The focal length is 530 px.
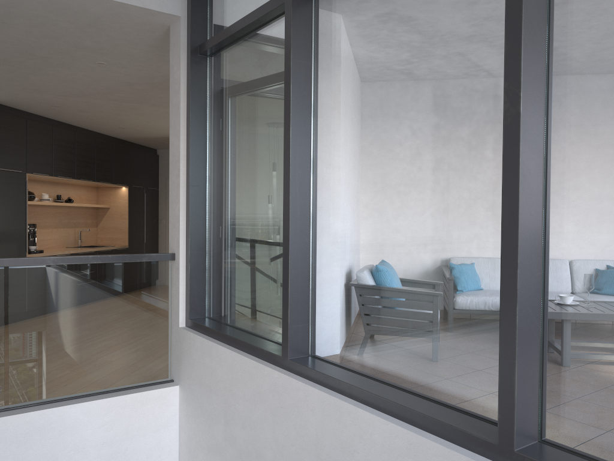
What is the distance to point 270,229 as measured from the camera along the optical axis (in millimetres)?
2970

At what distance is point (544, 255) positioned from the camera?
64.6 inches

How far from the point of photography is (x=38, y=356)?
322cm

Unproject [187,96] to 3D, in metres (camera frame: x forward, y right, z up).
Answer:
(3.61, -0.81, 0.91)

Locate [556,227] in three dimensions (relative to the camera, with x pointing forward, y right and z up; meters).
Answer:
(1.61, 0.75, 0.01)

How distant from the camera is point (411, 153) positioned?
2097 mm

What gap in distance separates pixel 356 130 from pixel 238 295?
4.59ft

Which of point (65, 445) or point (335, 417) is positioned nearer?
point (335, 417)

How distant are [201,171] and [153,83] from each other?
2203mm

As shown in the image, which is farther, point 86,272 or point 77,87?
point 77,87

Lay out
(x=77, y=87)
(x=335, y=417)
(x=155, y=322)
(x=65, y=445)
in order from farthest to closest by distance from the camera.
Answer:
1. (x=77, y=87)
2. (x=155, y=322)
3. (x=65, y=445)
4. (x=335, y=417)

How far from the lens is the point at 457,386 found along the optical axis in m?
1.91

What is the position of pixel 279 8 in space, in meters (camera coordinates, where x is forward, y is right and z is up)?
(2.79, -0.14, 1.17)

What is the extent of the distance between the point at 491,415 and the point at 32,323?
267 centimetres

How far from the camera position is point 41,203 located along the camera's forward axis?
763cm

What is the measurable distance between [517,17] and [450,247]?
2.60 feet

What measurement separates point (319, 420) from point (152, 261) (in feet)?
5.94

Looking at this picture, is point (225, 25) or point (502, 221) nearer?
point (502, 221)

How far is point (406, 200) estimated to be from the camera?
2.12m

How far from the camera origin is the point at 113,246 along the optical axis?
9002 mm

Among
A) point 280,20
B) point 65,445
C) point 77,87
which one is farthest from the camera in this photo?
point 77,87

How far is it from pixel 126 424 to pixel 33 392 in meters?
0.60

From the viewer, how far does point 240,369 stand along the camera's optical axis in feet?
9.55
